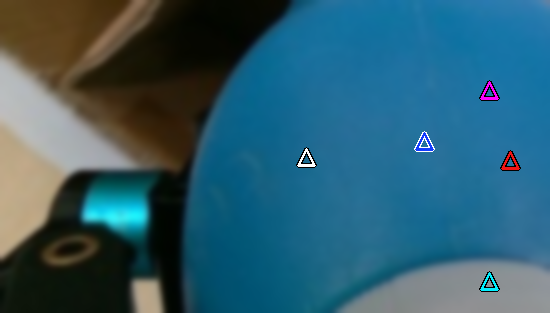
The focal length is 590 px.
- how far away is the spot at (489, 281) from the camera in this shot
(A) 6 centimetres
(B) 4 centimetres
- (A) 6 centimetres
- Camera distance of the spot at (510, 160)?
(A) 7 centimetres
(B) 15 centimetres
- (A) 7 centimetres
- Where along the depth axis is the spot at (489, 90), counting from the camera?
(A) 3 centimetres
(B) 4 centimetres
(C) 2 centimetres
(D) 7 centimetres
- (D) 7 centimetres
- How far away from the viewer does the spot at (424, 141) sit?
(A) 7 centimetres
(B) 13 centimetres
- (A) 7 centimetres
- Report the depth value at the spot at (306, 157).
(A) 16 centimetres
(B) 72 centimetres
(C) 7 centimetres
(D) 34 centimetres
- (C) 7 centimetres
